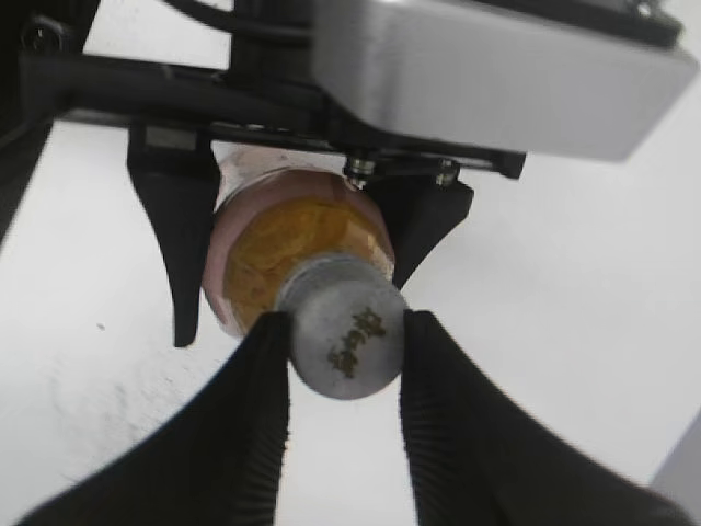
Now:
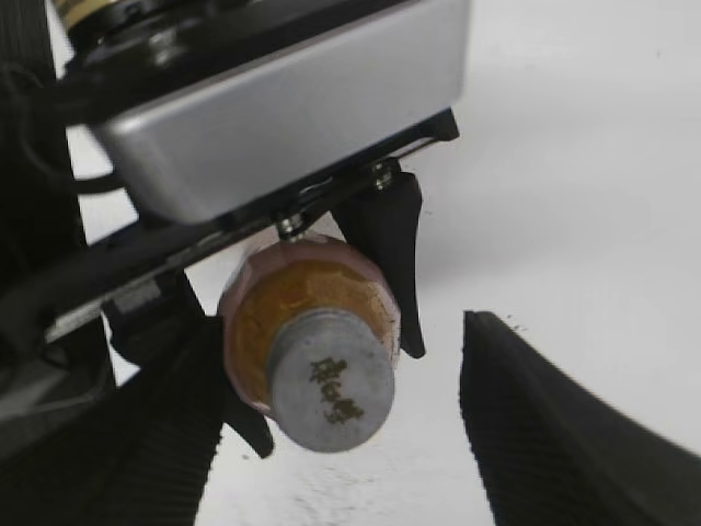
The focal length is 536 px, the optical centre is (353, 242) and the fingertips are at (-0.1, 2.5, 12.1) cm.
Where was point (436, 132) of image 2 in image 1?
[500, 163]
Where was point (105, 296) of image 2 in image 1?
[136, 117]
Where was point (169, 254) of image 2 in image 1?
[219, 119]
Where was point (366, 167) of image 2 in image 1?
[438, 158]
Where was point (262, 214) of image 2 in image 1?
[338, 140]
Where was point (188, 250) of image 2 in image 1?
[237, 127]
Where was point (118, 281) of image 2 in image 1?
[158, 112]
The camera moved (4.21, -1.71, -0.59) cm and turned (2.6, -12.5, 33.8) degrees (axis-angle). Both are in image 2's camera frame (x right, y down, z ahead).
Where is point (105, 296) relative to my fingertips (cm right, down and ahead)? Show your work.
Same point in image 1: (136, 117)
Lens distortion: small
Without the rotation = (136, 117) rotated by (-2.6, 12.5, -33.8) degrees = (235, 248)
Disparity in x = 235 - 105 = 130 px
Pixels from centre = 235 - 353 = -118 px
Depth = (focal length · move right - pixels from centre · move ahead) / disparity = (536 · 4.21 - (-118) · (-0.59)) / 130 = (2256.56 - 69.62) / 130 = 2186.94 / 130 = 16.8 cm
Right of the camera = (x - centre x) · depth / focal length = (105 - 353) · 16.8 / 536 = -7.8 cm
Down from the camera = (y - centre y) · depth / focal length = (296 - 242) · 16.8 / 536 = 1.7 cm
From the fingertips = (right, down, depth) - fingertips = (-7.8, 1.7, 16.8) - (-0.1, 2.5, 12.1) = (-7.7, -0.8, 4.7) cm
Is that point where the fingertips would close? no
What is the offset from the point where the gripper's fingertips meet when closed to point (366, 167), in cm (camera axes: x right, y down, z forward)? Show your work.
Same point in image 1: (438, 158)
Lens distortion: small
Without the rotation = (438, 158) rotated by (-2.6, 12.5, -33.8) degrees = (498, 109)
Disparity in x = 498 - 366 = 132 px
Pixels from centre = 498 - 353 = 145 px
Depth = (focal length · move right - pixels from centre · move ahead) / disparity = (536 · 4.21 - 145 · (-0.59)) / 132 = (2256.56 - (-85.55)) / 132 = 2342.11 / 132 = 17.7 cm
Right of the camera = (x - centre x) · depth / focal length = (366 - 353) · 17.7 / 536 = 0.4 cm
Down from the camera = (y - centre y) · depth / focal length = (167 - 242) · 17.7 / 536 = -2.5 cm
From the fingertips = (right, down, depth) - fingertips = (0.4, -2.5, 17.7) - (-0.1, 2.5, 12.1) = (0.5, -5.0, 5.6) cm
Is that point where the fingertips would close? no
